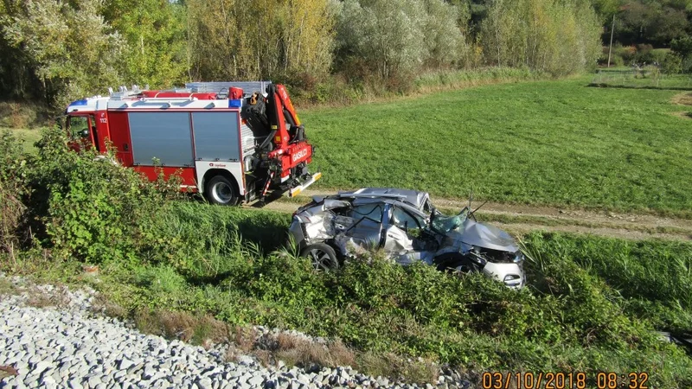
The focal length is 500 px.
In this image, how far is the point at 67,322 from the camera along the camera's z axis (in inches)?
269

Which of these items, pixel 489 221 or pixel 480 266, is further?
pixel 489 221

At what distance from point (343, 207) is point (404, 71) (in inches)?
967

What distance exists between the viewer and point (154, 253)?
9.84 metres

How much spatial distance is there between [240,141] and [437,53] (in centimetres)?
3236

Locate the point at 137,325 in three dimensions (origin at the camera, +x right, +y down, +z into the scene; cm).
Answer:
(-283, 178, 681)

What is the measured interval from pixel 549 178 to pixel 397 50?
795 inches

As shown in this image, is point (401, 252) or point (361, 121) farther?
point (361, 121)

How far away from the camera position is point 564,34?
161 ft

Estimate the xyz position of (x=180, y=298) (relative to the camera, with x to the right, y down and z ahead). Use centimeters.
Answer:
(-250, 158, 756)

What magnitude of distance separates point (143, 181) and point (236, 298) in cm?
450

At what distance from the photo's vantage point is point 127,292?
7.90 m

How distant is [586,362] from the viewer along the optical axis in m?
5.79

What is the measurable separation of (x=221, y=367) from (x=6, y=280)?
5.05 metres

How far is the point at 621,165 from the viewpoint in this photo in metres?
15.2

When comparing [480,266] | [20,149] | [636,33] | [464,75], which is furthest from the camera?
[636,33]

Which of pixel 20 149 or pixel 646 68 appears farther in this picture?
pixel 646 68

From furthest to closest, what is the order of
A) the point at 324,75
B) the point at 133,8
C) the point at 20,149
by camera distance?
1. the point at 324,75
2. the point at 133,8
3. the point at 20,149

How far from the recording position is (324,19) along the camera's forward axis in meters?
30.5

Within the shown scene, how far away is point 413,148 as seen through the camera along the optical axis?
1803 centimetres

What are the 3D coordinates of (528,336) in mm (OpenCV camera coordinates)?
(2548, 1992, 7000)

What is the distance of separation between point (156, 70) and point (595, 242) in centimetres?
1996

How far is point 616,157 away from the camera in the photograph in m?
16.2
